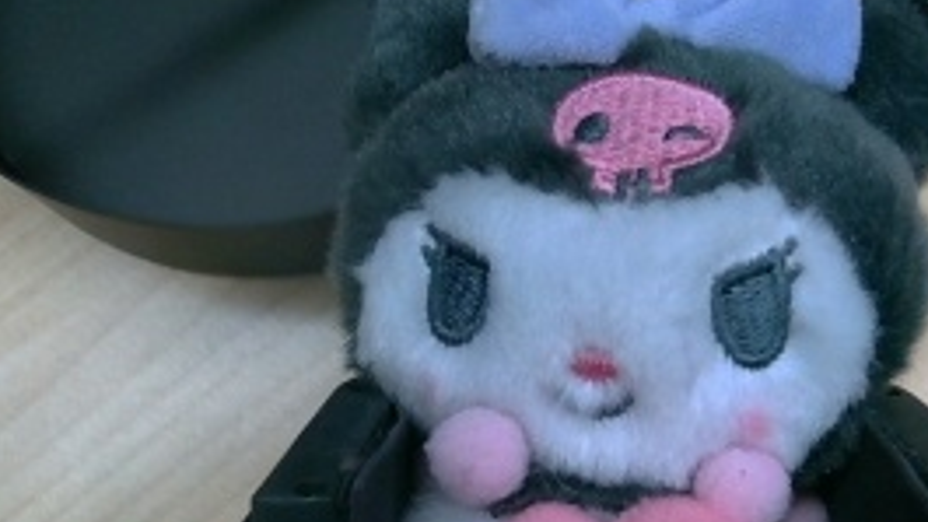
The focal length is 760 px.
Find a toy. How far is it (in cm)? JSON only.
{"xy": [632, 257], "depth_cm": 6.6}
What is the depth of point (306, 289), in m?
0.168
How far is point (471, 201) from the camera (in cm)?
7.0
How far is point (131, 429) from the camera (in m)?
0.162
